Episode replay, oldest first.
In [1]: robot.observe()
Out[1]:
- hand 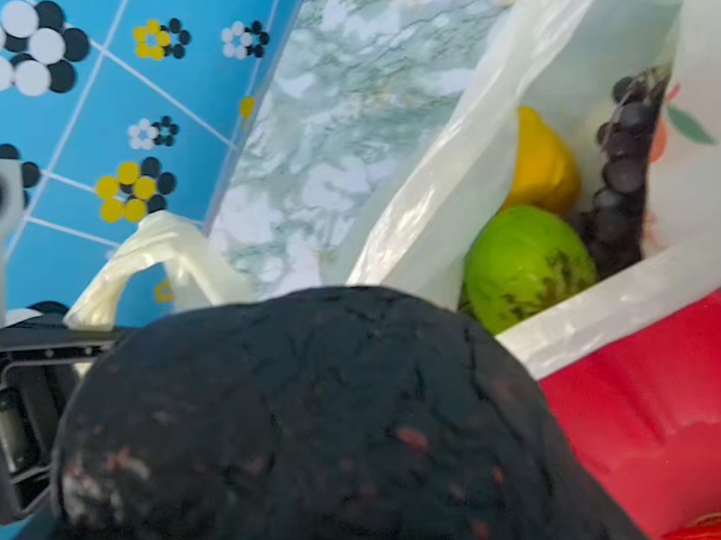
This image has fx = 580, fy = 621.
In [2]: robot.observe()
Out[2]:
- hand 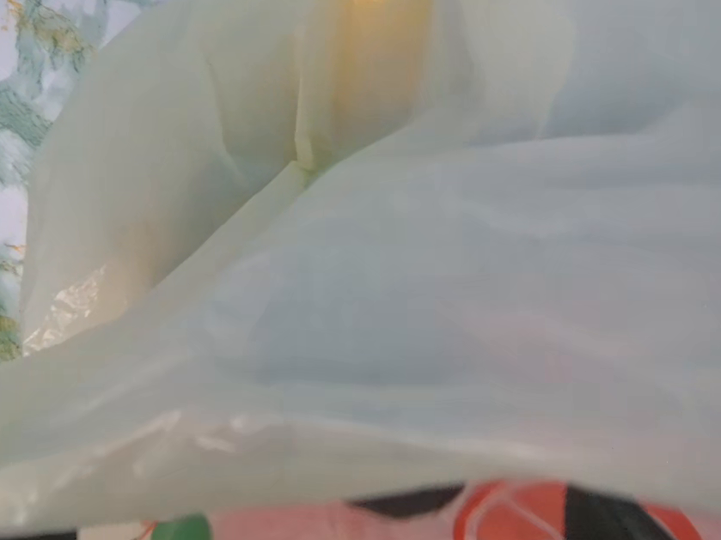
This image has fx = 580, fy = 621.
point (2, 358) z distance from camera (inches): 13
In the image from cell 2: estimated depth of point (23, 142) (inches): 12
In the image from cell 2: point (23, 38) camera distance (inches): 12
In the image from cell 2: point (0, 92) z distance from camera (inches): 12
